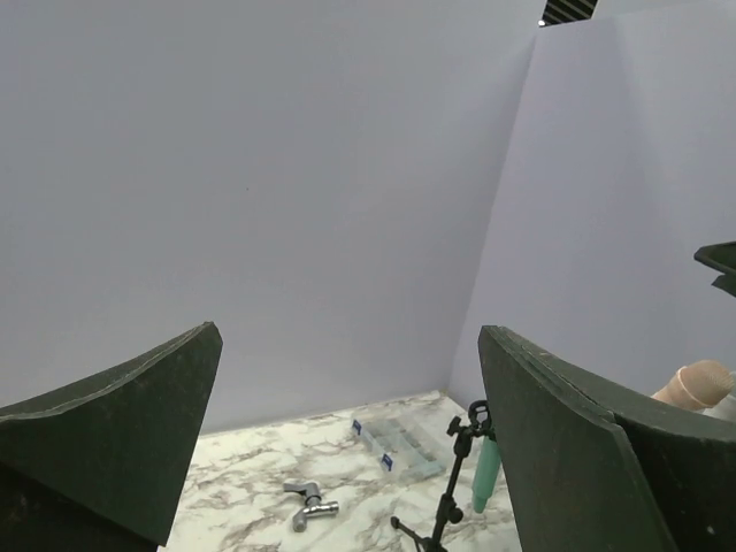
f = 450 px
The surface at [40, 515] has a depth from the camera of 2.7 inches.
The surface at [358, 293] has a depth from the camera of 39.1 inches.
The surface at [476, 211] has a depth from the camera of 43.5 inches.
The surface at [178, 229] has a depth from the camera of 29.2 inches.
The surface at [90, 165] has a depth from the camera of 25.4 inches.
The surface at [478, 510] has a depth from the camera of 26.9 inches.
